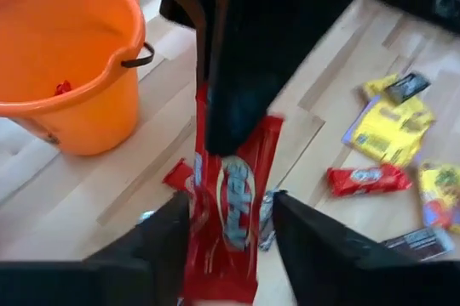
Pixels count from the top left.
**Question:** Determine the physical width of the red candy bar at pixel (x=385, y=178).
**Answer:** Approx. 26 millimetres.

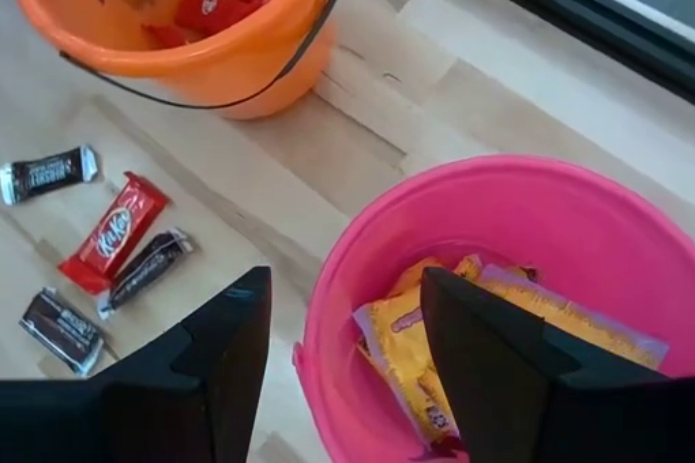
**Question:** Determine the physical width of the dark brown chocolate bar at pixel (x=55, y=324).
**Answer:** Approx. 30 millimetres.

